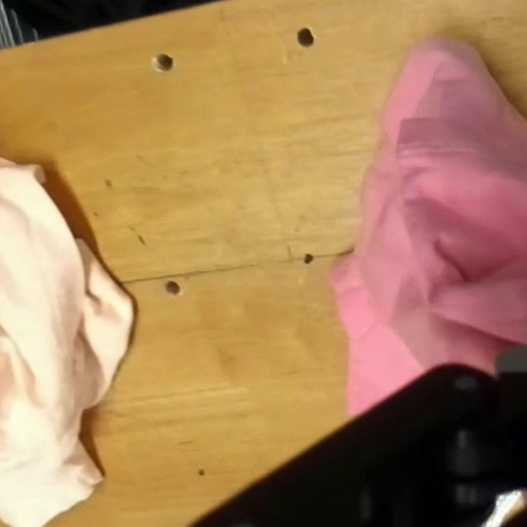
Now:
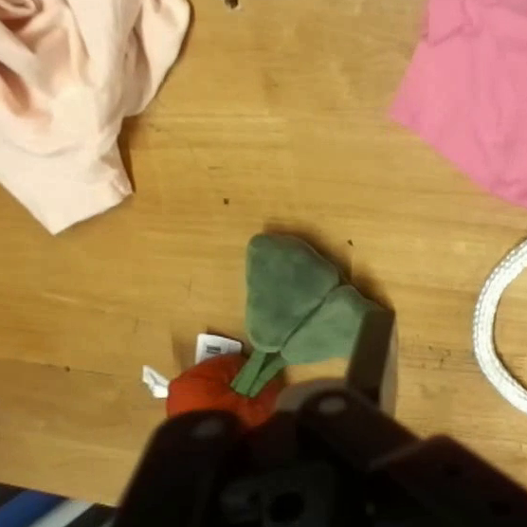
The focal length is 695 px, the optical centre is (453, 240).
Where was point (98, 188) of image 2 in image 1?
[65, 487]
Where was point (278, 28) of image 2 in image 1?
[224, 307]
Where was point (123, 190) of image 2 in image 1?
[92, 480]
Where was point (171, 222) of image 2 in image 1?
[147, 499]
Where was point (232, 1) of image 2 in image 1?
[174, 288]
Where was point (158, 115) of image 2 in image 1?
[117, 401]
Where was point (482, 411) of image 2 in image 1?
out of view
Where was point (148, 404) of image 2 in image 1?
out of view
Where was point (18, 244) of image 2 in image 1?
out of view
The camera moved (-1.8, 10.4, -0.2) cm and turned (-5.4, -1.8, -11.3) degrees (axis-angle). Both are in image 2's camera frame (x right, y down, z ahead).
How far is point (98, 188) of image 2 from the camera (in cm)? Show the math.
Match in image 1: (65, 487)
Lens distortion: small
With the camera's turn undone = (65, 487) rotated by (5.4, 1.8, 11.3) degrees = (69, 338)
Parallax in y = 338 - 188 = 150 px
Pixels from centre = 338 - 240 = 98 px
Depth = (focal length * move down - pixels from centre * move ahead) / parallax = (695 * 10.4 - 98 * (-0.2)) / 150 = (7228 - (-19.6)) / 150 = 7247.6 / 150 = 48.3 cm
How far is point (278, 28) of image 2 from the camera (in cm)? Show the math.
Match in image 1: (224, 307)
Lens distortion: small
With the camera's turn undone = (224, 307) rotated by (5.4, 1.8, 11.3) degrees = (246, 198)
Parallax in y = 198 - 28 = 170 px
Pixels from centre = 198 - 240 = -42 px
Depth = (focal length * move down - pixels from centre * move ahead) / parallax = (695 * 10.4 - (-42) * (-0.2)) / 170 = (7228 - 8.4) / 170 = 7219.6 / 170 = 42.5 cm
